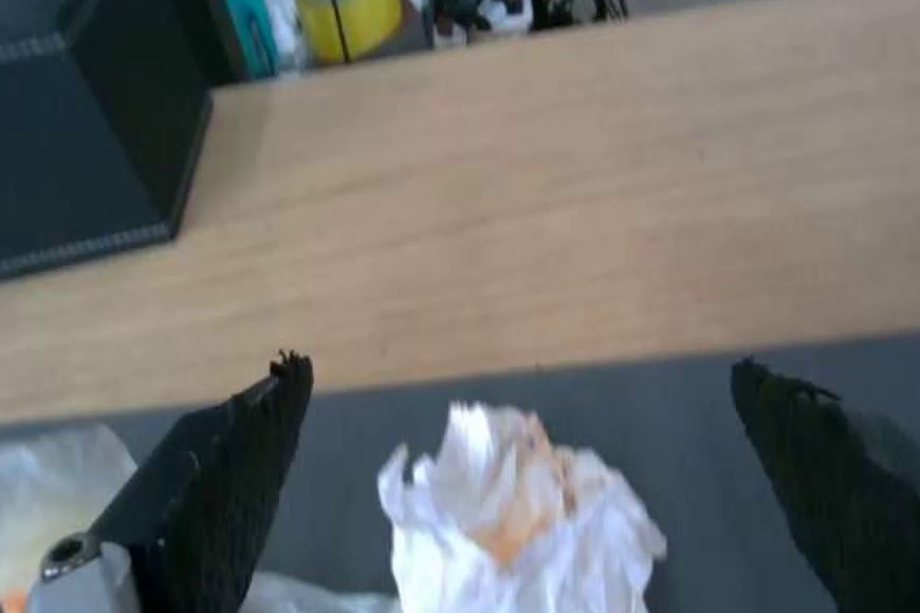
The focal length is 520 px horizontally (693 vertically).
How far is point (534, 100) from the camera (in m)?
0.337
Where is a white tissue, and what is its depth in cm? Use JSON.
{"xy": [526, 542], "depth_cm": 15.0}
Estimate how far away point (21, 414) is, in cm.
24.8
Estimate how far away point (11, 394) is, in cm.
25.4
